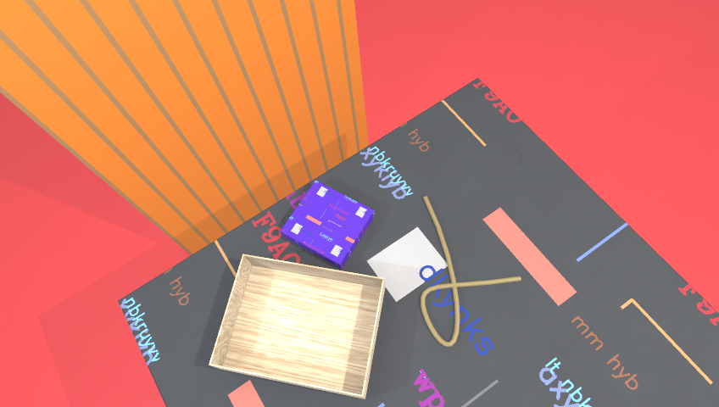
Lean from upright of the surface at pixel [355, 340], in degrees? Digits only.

90

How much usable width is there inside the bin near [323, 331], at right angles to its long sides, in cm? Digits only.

12.2

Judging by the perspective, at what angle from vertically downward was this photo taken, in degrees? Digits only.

25

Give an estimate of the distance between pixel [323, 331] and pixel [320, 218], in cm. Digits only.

13.5

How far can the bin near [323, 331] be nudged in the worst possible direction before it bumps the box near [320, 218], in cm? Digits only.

1.2

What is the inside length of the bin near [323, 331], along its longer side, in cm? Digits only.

16.2

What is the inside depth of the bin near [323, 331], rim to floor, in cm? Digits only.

3.8

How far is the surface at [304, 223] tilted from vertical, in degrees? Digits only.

90

